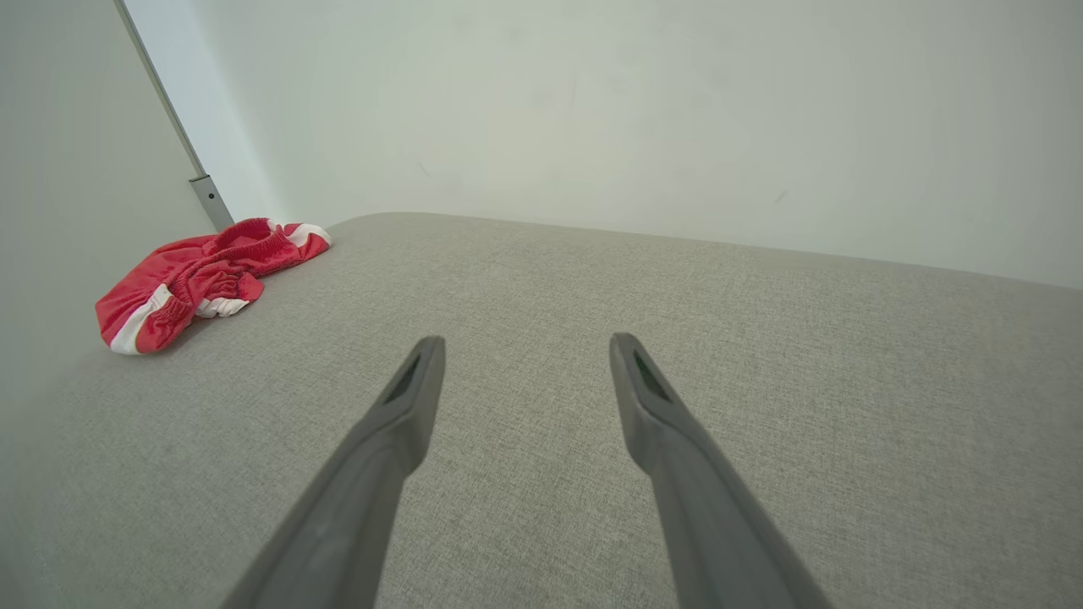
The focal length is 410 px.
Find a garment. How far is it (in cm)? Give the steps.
Location: (199, 278)
Opposite edges: (100, 328), (312, 225)
Apparent size = √((312 - 100)² + (328 - 225)²) = 236 px
Physical size ≈ 21.6 cm
Depth = focal length · physical size / apparent size = 410 · 21.6 / 236 = 37.5 cm
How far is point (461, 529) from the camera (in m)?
0.181
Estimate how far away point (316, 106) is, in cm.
79.2
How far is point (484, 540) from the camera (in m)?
0.176
